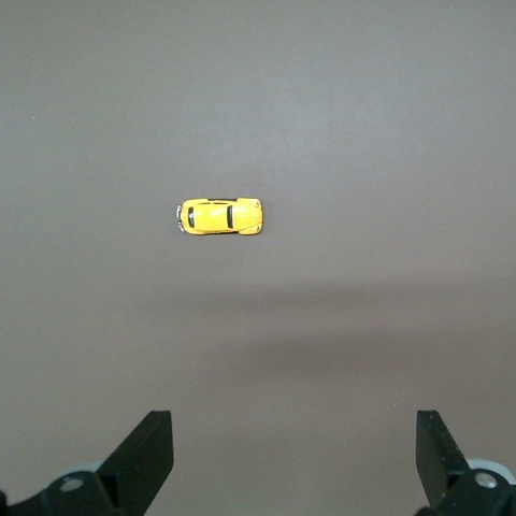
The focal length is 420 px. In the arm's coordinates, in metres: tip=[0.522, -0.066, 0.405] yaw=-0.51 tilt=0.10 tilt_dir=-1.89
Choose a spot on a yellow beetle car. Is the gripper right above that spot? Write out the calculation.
Yellow beetle car: at (200, 215)
Going straight down, the gripper lands at: (308, 251)
Gap right in the picture ≈ -0.135 m
Gap up in the picture ≈ 0.054 m
Picture right, in the arm's axes = (cos(yaw), sin(yaw)) = (cos(-0.51), sin(-0.51)) = (0.873, -0.488)
Picture up, in the arm's axes = (-sin(yaw), cos(yaw)) = (0.488, 0.873)
Move = gap right * picture right + gap up * picture up = -0.135 * (0.873, -0.488) + 0.054 * (0.488, 0.873) = (-0.092, 0.113) m
Target = tip + move = (0.522, -0.066) + (-0.092, 0.113) = (0.430, 0.047) m
Distance to move = sqrt((-0.092)^2 + 0.113^2) = 0.146 m
Lined up (within 0.02 m)? 0.146 >= 0.02, so no
